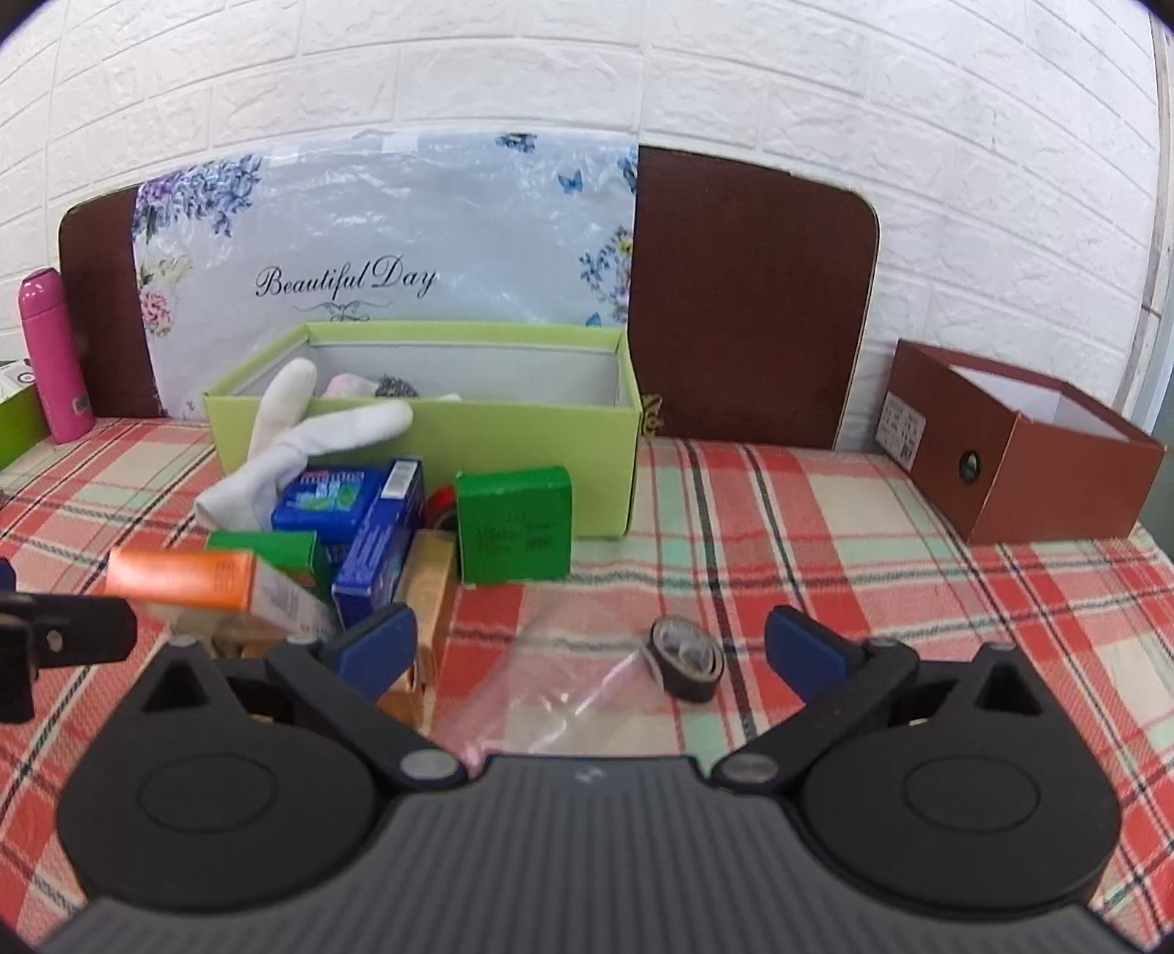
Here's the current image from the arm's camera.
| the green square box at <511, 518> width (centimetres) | 5.9 |
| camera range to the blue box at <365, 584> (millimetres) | 212 |
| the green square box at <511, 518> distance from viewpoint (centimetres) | 28.0 |
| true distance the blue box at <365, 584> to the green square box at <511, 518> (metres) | 0.090 |
